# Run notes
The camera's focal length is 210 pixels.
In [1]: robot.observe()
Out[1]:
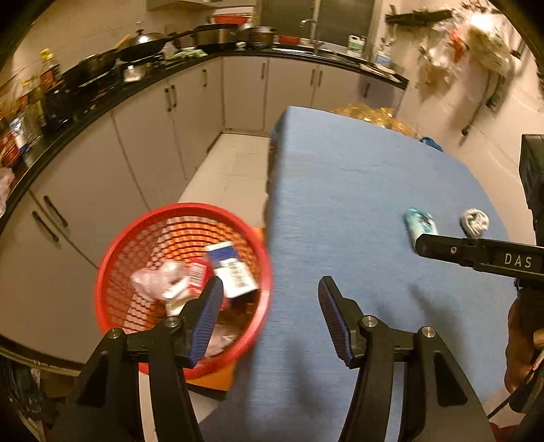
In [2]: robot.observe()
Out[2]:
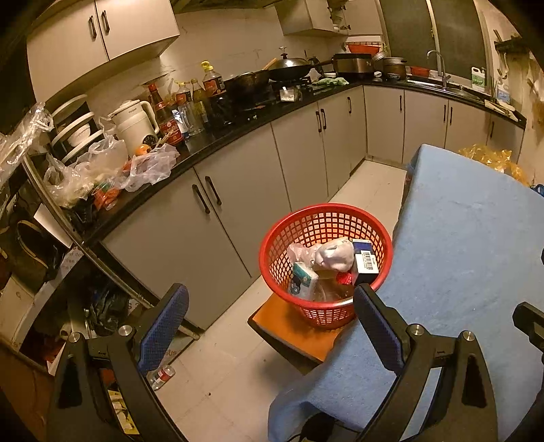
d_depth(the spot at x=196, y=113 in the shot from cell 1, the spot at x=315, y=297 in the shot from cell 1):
91.6 cm
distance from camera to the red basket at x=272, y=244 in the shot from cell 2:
35.5 cm
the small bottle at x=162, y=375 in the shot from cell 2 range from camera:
76.3 cm
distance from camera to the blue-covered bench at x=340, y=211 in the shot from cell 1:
27.6 cm
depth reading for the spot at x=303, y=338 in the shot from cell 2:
37.3 cm
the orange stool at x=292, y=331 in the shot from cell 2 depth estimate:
39.0 cm
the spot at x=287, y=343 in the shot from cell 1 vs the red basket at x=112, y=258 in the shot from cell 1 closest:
the spot at x=287, y=343 in the shot from cell 1
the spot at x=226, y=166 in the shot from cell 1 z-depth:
144.1 cm
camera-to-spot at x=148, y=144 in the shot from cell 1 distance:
76.0 cm
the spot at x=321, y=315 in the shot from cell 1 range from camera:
18.8 cm
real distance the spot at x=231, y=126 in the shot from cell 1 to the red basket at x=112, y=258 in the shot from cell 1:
174.6 cm
